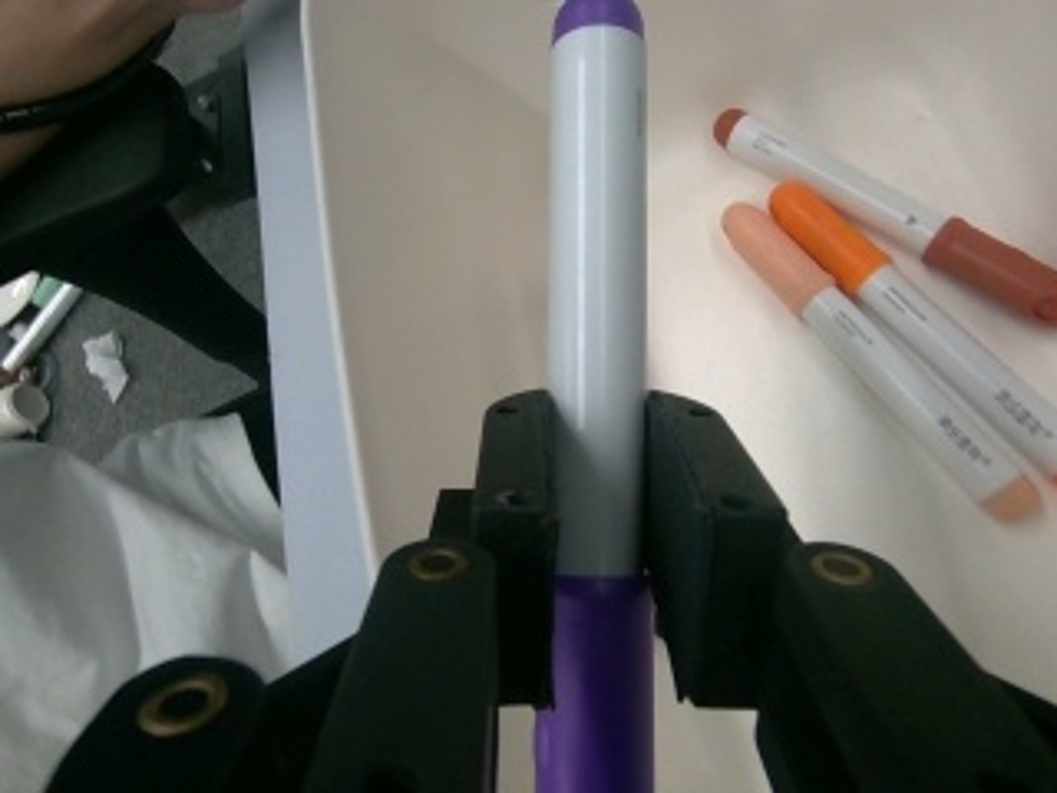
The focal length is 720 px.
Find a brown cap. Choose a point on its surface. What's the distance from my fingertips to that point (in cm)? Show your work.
Where the fingertips would meet: at (581, 438), depth ≈ 11.2 cm
Brown cap: at (966, 252), depth ≈ 22.2 cm
Forward = object depth − fingertip depth = 22.2 − 11.2 = 11.0 cm
Right of the fingertips ≈ 12.8 cm
Down from the fingertips ≈ -5.1 cm
Total distance = √(forward² + right² + down²) = √(11.0² + 12.8² + (-5.1)²) = 17.6 cm
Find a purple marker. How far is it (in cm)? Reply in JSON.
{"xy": [596, 728], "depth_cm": 9.3}
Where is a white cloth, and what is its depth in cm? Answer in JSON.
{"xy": [37, 569], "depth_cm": 35.7}
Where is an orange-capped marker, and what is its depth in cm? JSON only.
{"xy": [1048, 437], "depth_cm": 20.6}
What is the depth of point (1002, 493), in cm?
20.8
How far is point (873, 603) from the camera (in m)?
0.065
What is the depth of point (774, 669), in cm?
7.4
